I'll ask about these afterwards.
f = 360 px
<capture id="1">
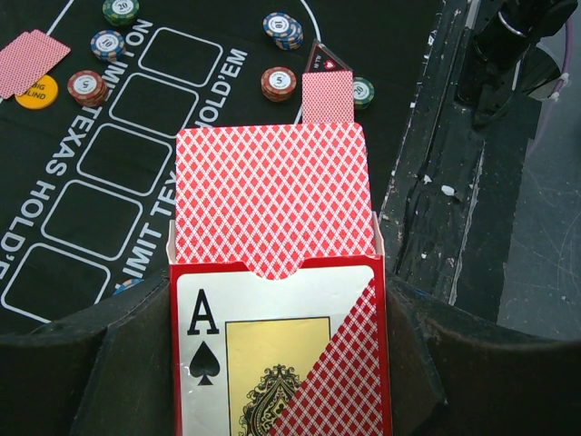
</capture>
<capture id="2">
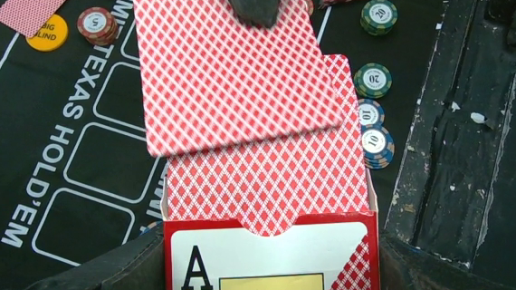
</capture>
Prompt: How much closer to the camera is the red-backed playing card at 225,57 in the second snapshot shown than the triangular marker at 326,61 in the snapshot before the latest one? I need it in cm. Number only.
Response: 34.3

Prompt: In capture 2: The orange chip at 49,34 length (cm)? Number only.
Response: 4.8

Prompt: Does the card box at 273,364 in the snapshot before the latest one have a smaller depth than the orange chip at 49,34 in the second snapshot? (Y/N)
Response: Y

